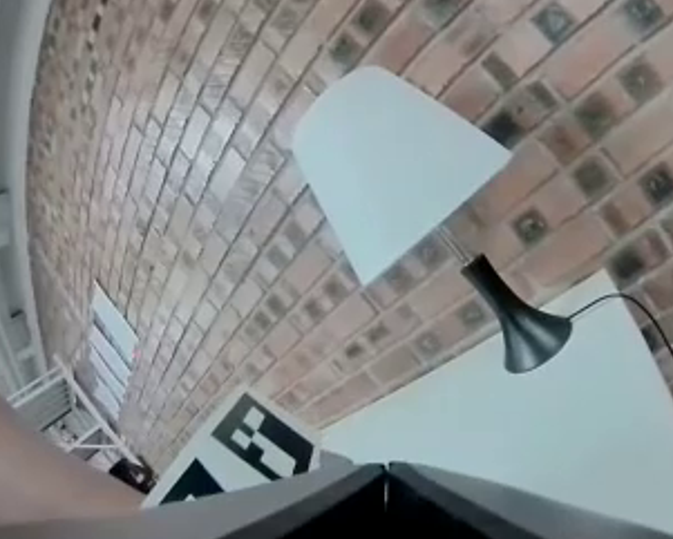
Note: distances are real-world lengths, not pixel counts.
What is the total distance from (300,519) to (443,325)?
505 millimetres

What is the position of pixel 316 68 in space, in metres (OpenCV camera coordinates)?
(-0.037, -0.314, 0.495)

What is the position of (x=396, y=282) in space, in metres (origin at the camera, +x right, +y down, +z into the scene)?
(0.100, 0.022, 0.552)

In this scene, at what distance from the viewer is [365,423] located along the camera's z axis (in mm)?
596

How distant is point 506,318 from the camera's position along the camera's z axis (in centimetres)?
35.9

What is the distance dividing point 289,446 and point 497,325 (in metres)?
0.419

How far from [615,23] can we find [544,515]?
0.504 m

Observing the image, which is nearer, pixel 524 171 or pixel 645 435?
pixel 645 435

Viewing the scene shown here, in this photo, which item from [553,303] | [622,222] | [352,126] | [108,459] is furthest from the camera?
[108,459]

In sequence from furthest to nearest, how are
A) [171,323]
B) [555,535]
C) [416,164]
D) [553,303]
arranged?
[171,323] > [553,303] > [416,164] > [555,535]

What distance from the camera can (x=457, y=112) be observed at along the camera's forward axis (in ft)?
1.363

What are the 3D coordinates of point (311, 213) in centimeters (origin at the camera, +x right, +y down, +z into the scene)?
(-4.4, -9.8, 59.2)

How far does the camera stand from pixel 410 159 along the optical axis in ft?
0.927

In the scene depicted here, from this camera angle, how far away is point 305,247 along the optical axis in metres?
0.623

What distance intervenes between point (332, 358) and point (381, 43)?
574 mm

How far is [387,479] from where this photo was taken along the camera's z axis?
0.298 feet

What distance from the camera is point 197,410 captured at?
113.2cm

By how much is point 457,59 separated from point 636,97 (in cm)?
23.2

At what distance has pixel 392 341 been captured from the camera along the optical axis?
23.50 inches

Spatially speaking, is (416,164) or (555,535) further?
(416,164)

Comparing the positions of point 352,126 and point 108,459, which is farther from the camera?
point 108,459

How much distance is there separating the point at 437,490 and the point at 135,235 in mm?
1056

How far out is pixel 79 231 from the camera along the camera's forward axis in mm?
1144
